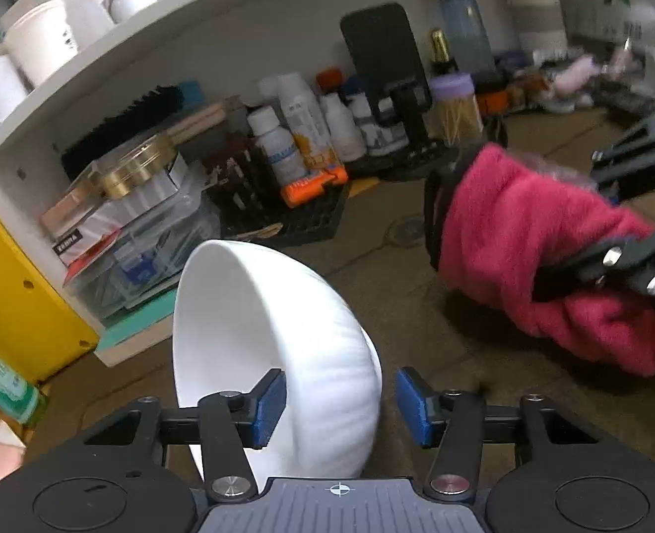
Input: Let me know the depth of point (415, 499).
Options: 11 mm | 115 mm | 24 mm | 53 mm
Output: 53 mm
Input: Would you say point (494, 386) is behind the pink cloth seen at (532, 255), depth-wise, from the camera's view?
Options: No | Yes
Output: Yes
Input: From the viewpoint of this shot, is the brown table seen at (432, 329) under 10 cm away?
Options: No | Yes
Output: No
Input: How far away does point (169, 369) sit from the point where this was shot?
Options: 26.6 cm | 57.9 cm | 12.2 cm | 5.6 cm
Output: 26.6 cm
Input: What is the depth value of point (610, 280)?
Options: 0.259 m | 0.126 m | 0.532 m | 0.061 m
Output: 0.126 m
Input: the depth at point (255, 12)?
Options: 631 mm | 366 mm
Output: 366 mm
